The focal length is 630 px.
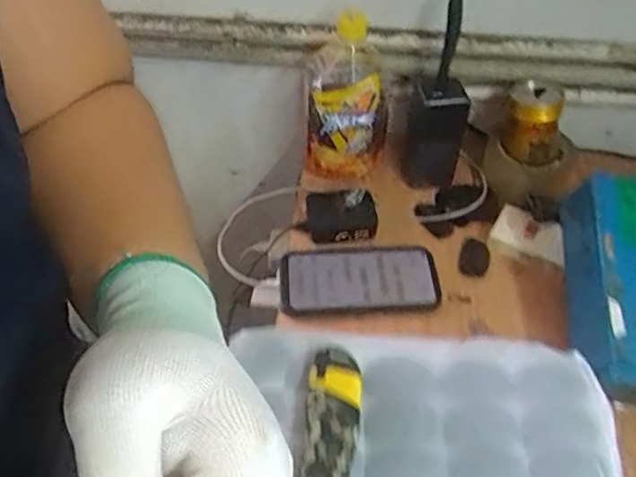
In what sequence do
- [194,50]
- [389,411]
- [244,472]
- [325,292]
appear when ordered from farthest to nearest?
[194,50] > [325,292] > [389,411] > [244,472]

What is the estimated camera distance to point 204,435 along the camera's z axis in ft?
0.684

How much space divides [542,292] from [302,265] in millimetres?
263

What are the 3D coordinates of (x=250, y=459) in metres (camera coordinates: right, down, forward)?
(-0.022, 0.074, 0.209)

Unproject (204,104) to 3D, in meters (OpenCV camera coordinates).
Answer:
(-0.151, -0.178, 0.837)

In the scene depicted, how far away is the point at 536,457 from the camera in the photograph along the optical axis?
441 millimetres

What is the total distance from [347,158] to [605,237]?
296mm

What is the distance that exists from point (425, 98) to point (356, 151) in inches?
3.93

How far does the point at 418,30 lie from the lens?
0.710 meters

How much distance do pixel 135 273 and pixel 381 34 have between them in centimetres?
51.1

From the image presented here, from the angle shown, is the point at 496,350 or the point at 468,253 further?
the point at 468,253

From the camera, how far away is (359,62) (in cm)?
67.5

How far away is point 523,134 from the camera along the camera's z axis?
2.330ft

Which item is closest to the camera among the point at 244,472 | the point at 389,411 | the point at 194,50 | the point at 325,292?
the point at 244,472

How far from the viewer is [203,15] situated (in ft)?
2.321

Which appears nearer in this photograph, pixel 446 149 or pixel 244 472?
pixel 244 472

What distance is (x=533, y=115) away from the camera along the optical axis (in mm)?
682

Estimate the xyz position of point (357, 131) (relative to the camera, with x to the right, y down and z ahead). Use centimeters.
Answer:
(4.5, -12.0, 70.5)

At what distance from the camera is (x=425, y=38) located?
2.276 feet

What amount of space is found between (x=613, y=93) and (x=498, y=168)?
15.4 centimetres

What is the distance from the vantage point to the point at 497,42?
70.1 cm

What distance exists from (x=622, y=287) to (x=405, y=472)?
0.248 metres
